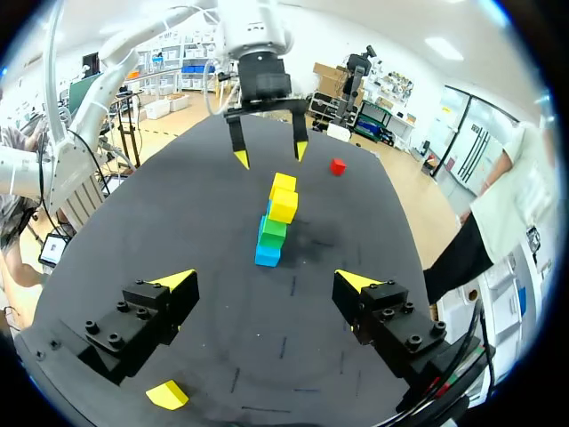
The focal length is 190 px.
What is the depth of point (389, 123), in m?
3.108
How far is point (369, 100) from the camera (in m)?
2.998
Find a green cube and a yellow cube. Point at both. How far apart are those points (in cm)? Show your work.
Green cube: pixel (273, 230), depth ≈ 23.3 cm
Yellow cube: pixel (285, 200), depth ≈ 23.1 cm
Difference across the image ≈ 4.0 cm
Depth difference = 23.3 − 23.1 = 0.2 cm
Total distance = √(difference across the image² + depth difference²) = √(4.0² + 0.2²) = 4.0 cm
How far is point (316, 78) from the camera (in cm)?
291.6
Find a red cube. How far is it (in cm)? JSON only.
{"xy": [336, 166], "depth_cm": 46.5}
